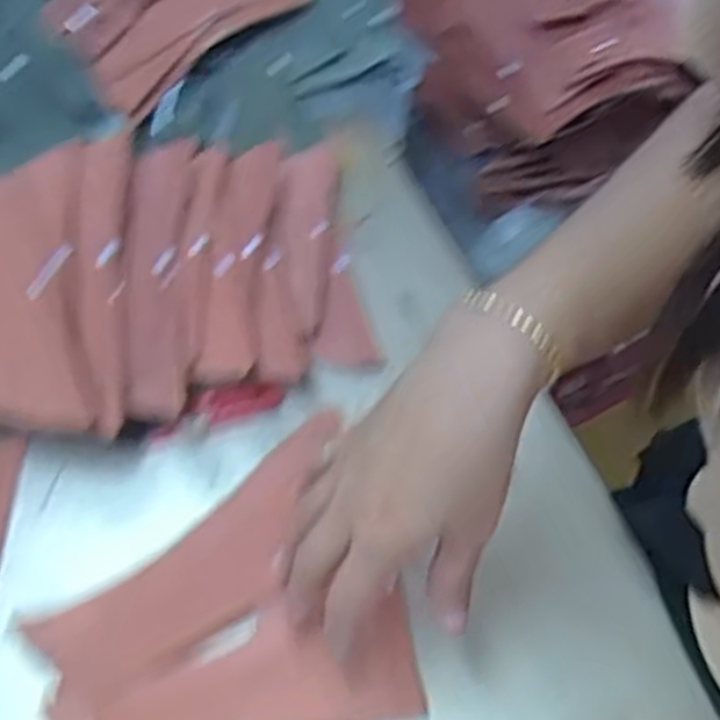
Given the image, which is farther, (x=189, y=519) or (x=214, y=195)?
(x=214, y=195)

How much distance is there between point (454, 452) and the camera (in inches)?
14.25

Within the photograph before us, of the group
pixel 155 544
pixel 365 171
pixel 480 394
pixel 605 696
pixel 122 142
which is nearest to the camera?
pixel 480 394

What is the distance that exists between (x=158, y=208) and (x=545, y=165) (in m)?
0.421

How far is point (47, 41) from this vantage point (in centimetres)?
67.8

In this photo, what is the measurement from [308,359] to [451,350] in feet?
0.649

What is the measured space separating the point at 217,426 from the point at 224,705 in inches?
6.39

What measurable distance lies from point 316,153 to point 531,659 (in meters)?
0.372

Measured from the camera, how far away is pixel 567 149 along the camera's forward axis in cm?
85.2

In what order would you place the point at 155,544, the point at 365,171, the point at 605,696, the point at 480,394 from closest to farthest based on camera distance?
the point at 480,394
the point at 605,696
the point at 155,544
the point at 365,171

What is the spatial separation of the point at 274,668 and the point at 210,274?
0.235 meters

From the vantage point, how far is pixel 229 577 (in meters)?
0.469

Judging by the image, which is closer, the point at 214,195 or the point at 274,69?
the point at 214,195

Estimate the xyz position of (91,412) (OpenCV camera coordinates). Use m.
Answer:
(-0.147, 0.029, 0.499)

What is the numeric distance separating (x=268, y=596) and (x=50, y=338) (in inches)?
7.32

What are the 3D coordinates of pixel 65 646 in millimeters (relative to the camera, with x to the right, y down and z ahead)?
(-148, 144, 452)

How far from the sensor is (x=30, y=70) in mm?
619

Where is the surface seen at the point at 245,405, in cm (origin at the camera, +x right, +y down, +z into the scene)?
(-6.7, 2.7, 53.9)

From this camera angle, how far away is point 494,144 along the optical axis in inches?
35.09

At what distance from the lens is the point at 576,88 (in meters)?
0.785

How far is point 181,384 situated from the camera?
1.712ft

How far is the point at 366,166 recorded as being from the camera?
655 mm

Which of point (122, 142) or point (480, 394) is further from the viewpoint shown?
point (122, 142)
